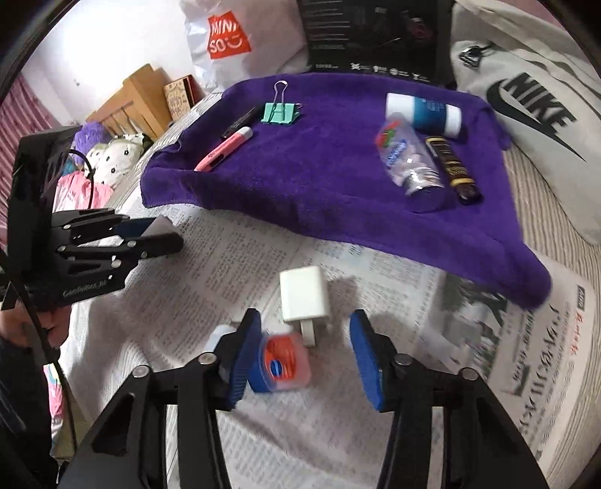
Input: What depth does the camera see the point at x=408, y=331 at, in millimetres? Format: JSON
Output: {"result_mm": 125}
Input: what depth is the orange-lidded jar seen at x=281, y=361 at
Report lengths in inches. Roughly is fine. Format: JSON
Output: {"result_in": 5}
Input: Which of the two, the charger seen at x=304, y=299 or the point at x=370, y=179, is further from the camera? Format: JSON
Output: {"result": "point at x=370, y=179"}
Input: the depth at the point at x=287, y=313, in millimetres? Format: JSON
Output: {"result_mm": 120}
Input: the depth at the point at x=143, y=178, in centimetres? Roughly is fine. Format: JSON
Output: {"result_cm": 21}
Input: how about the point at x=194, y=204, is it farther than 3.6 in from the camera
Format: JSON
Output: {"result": true}
